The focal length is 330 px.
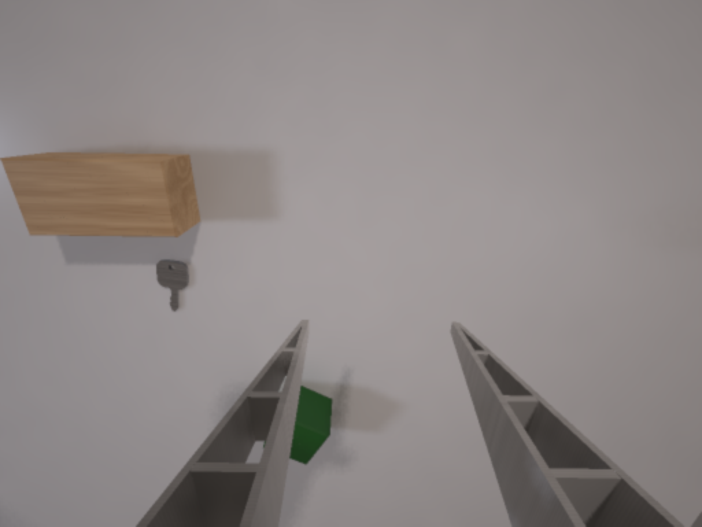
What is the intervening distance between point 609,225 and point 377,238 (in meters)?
0.154

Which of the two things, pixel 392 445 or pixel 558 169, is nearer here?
pixel 558 169

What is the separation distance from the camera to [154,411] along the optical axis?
0.286m

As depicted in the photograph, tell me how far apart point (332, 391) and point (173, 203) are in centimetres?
18.7

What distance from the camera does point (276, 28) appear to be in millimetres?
178

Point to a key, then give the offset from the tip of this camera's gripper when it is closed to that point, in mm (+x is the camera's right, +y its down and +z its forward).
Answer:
(173, 279), offset (-134, -11, 114)

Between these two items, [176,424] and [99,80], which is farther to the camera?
[176,424]

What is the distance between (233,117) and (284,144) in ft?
0.105

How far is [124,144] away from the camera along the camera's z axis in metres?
0.200

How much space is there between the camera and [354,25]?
177mm

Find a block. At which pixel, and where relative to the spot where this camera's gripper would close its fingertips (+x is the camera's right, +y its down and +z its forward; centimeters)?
[104,194], offset (-14.2, -5.9, 6.0)

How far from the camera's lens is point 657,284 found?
0.787 feet

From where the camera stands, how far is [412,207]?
0.217 meters

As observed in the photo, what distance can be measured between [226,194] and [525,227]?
19.6cm

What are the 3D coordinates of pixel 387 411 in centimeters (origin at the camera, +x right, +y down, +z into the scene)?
(3.1, 12.6, 28.7)

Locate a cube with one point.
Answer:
(310, 424)

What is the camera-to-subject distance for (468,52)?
0.183m

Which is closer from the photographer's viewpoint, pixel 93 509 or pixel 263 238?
pixel 263 238

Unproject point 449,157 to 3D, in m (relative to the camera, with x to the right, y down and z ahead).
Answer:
(0.060, -0.065, 0.204)

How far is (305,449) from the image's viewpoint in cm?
25.2
